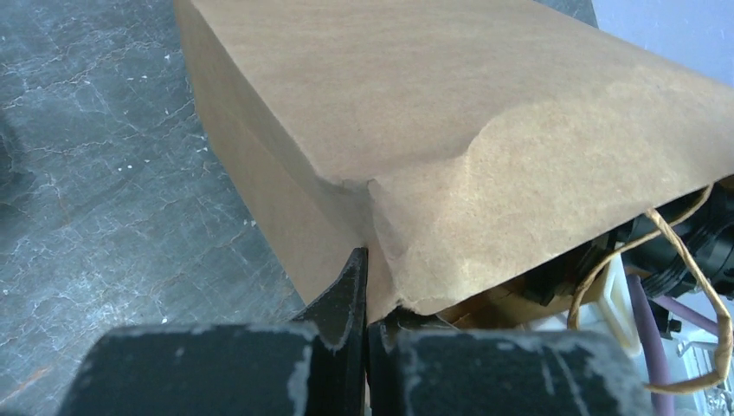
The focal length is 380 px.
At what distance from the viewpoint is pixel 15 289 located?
274 mm

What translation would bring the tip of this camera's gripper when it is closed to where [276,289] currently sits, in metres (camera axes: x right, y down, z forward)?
(-0.091, 0.058, 0.212)

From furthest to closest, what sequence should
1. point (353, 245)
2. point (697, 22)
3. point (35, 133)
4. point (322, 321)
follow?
point (697, 22) → point (35, 133) → point (353, 245) → point (322, 321)

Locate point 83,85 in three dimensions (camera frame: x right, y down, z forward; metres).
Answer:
(-0.231, -0.099, 0.295)

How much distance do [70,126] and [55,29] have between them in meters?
0.075

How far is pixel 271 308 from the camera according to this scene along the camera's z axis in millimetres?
358

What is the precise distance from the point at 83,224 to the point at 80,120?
83 millimetres

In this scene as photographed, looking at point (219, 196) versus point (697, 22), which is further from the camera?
point (697, 22)

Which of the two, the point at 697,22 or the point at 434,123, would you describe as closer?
the point at 434,123

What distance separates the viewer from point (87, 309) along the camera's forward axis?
0.960ft

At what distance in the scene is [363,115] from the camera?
15.8cm

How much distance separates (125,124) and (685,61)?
0.751m

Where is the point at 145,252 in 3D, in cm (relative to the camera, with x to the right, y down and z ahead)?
(-19.1, 3.6, 31.2)

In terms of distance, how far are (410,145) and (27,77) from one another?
31.7 centimetres

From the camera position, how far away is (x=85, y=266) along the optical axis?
293mm

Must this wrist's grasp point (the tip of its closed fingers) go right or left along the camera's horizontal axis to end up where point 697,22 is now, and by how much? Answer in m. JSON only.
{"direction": "right", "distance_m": 0.476}

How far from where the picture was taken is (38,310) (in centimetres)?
27.9

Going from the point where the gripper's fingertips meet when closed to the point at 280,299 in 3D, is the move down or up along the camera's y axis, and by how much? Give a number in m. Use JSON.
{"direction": "down", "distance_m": 0.069}

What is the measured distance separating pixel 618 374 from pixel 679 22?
746 millimetres

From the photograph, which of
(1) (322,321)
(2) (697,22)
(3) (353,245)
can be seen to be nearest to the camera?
(1) (322,321)

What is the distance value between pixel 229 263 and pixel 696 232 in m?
0.337

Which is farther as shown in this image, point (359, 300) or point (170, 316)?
point (170, 316)

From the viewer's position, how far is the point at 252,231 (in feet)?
1.150

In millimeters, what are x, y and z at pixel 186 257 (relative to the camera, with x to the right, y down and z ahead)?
(-163, 43, 326)

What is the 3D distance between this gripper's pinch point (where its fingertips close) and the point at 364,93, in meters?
0.074

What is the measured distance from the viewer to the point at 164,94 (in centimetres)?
32.2

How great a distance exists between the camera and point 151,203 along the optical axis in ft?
1.034
